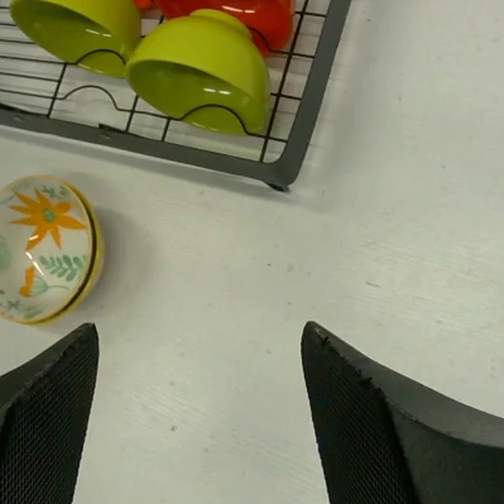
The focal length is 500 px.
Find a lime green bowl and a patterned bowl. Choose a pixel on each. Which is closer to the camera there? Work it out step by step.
Lime green bowl: pixel (212, 72), depth: about 32.3 cm
Patterned bowl: pixel (36, 258), depth: about 45.3 cm
Comparison: 32.3 < 45.3
Closer: lime green bowl
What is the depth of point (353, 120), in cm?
39.5
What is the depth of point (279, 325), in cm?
39.1
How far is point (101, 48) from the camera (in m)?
0.459
